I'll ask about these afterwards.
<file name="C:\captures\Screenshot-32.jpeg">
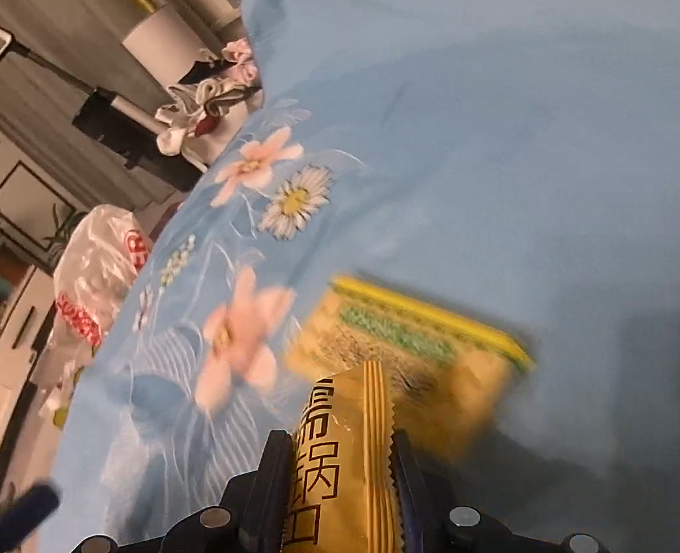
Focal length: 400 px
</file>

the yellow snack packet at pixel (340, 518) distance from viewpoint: 81 mm
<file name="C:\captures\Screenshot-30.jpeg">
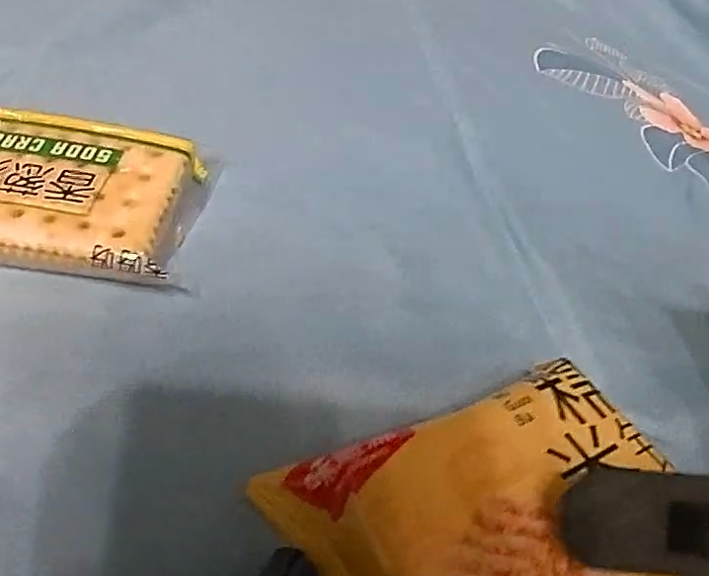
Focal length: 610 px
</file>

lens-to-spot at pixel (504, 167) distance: 251 mm
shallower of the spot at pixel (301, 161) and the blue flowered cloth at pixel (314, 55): The spot at pixel (301, 161)
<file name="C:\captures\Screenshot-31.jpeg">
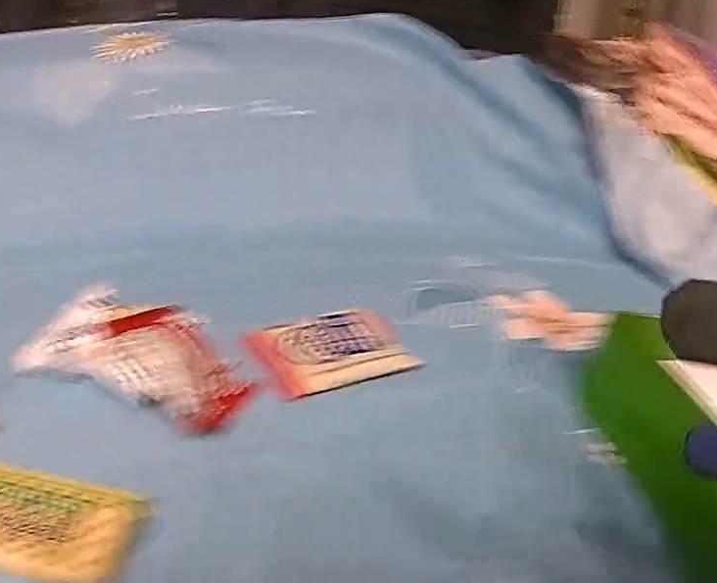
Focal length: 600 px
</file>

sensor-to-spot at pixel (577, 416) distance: 371 mm
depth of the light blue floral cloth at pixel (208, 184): 545 mm
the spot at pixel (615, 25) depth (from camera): 1253 mm
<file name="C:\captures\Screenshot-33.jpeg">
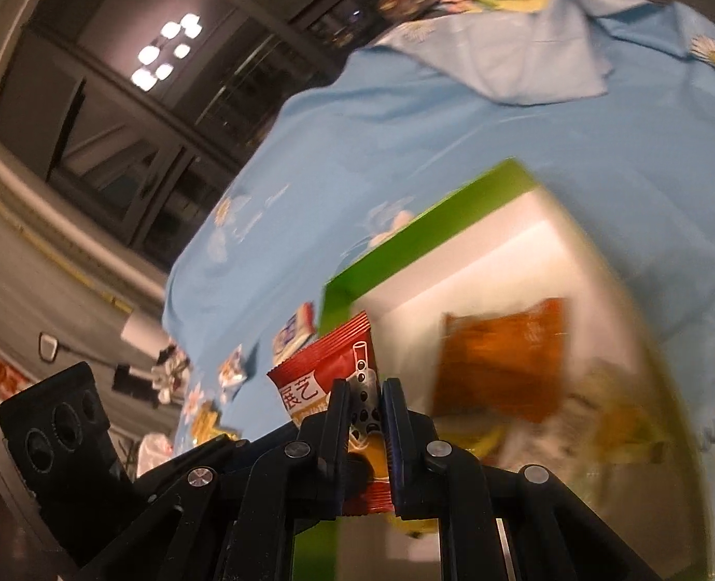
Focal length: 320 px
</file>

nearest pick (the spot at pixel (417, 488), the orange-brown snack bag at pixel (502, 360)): The spot at pixel (417, 488)
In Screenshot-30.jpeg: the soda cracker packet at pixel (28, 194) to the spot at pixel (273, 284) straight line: 75 mm
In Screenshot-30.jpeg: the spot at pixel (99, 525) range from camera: 108 mm
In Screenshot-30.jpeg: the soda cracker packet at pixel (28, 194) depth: 146 mm
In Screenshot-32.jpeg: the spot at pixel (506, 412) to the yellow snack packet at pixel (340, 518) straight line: 86 mm
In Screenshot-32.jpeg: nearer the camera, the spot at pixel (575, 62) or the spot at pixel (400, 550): The spot at pixel (400, 550)
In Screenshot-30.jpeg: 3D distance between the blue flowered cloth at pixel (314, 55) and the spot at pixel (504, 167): 105 mm
